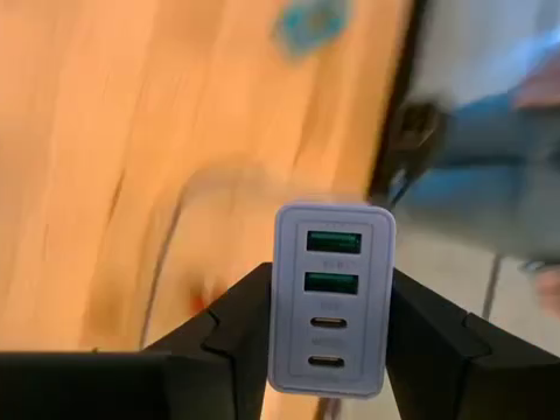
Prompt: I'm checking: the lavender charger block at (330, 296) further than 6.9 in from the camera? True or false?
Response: false

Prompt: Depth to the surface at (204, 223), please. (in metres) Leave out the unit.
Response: 0.308

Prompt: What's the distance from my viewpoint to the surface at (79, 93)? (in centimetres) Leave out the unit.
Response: 25.7

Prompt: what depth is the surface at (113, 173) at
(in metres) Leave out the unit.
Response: 0.272

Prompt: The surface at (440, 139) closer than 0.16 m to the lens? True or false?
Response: false

